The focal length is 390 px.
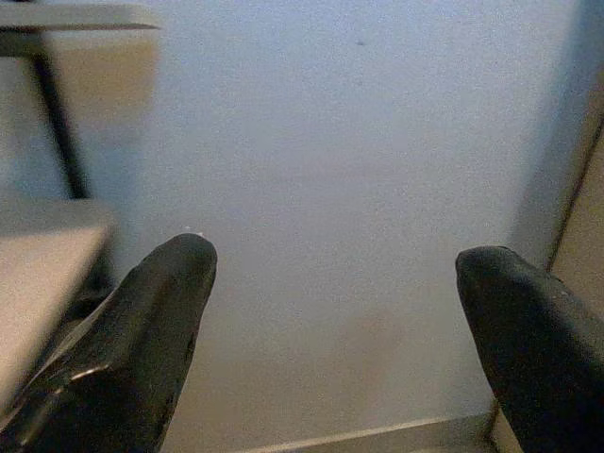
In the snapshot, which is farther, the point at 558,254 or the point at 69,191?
the point at 558,254

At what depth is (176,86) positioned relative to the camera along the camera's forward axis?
0.455m

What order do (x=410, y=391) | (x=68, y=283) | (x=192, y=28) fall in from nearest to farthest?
(x=68, y=283), (x=192, y=28), (x=410, y=391)

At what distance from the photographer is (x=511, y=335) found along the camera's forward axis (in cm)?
7.6

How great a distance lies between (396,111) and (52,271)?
1.439 ft

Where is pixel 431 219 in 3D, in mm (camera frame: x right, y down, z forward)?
(200, -16, 615)

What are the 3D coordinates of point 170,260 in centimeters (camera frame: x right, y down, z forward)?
(-2.9, 0.7, 8.2)

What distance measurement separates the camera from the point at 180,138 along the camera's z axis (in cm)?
48.4

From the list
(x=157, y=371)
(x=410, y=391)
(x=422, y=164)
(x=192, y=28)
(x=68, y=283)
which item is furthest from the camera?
(x=410, y=391)

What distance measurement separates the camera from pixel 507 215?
0.639 m

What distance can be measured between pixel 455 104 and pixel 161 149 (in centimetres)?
39.9

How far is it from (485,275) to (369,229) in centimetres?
51.6

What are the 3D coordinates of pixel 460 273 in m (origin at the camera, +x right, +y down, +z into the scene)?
(0.040, 0.011, 0.101)

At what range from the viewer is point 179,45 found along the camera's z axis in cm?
43.7

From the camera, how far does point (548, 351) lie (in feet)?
0.218

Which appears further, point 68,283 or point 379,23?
point 379,23

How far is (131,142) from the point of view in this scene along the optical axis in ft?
1.545

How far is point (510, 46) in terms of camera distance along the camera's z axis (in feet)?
1.689

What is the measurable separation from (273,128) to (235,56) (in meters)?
0.097

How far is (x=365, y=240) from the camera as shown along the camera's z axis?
607mm

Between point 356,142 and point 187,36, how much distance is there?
0.812 feet

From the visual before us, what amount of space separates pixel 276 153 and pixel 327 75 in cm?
11.8
